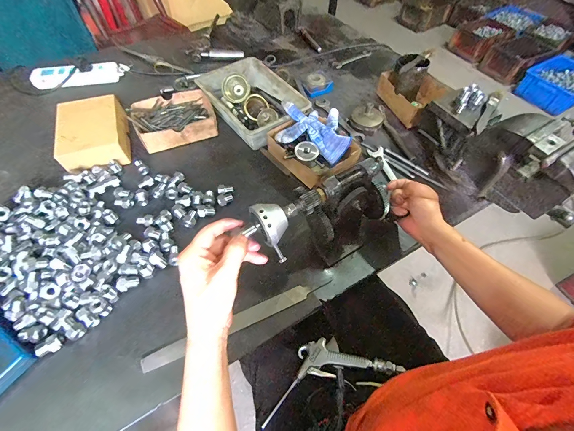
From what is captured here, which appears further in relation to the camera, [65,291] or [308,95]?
[308,95]

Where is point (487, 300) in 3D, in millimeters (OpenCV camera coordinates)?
(290, 122, 411)

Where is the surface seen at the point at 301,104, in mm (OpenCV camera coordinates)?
(35, -258, 661)

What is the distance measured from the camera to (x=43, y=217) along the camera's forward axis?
513 millimetres

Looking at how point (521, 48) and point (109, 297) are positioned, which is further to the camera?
point (521, 48)

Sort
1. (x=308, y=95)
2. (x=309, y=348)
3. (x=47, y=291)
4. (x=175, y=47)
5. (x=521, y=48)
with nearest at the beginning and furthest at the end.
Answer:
(x=47, y=291) → (x=309, y=348) → (x=308, y=95) → (x=175, y=47) → (x=521, y=48)

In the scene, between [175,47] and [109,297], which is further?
[175,47]

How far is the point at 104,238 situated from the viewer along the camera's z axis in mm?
481

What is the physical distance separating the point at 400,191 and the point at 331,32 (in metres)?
0.76

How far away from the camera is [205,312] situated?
281mm

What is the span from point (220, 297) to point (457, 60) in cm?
265.6

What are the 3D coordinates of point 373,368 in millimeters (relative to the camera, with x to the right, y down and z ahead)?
(146, 259, 481)

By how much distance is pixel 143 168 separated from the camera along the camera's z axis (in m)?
0.59

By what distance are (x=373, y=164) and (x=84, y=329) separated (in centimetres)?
47.1

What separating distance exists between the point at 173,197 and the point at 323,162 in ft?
1.02

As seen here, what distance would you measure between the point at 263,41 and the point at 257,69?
0.873ft

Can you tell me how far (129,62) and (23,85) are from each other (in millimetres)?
264

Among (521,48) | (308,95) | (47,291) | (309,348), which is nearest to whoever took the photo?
(47,291)

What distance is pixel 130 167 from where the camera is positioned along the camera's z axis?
0.61 metres

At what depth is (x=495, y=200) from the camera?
574mm

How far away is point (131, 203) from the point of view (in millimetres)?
545

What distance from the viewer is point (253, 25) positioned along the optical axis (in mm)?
914

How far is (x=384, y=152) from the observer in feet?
2.13
